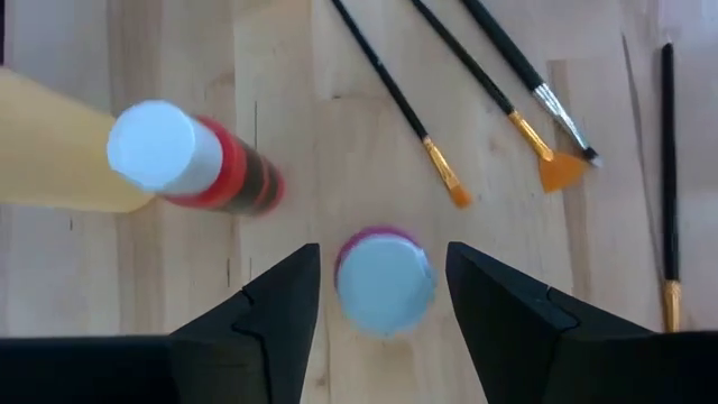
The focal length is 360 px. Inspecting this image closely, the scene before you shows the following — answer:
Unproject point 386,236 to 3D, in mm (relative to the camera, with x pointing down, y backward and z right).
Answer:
(10, -102, 8)

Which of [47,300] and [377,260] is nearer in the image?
[377,260]

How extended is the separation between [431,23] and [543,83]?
0.233 feet

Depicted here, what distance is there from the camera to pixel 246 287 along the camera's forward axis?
0.075 metres

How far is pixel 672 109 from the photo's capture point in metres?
0.197

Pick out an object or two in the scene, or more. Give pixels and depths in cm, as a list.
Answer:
- red white-capped bottle [184, 157]: 10.7 cm
- white cap [383, 279]: 10.0 cm

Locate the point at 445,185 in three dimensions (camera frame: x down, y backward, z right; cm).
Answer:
(-0.7, -19.9, 4.8)

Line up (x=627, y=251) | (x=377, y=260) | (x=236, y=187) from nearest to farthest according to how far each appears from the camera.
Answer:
(x=377, y=260)
(x=236, y=187)
(x=627, y=251)

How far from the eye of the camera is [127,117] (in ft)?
0.350

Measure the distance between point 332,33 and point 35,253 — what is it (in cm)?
21.2

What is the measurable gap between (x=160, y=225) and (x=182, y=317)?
52 millimetres

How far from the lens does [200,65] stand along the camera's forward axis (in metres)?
0.212

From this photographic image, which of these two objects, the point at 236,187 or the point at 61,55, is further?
the point at 61,55

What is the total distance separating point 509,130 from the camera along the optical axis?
0.659 feet

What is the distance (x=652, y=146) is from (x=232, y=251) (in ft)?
0.776

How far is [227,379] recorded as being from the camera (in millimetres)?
46

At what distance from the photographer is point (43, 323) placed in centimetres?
20.2

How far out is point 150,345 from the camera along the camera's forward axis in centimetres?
3.5
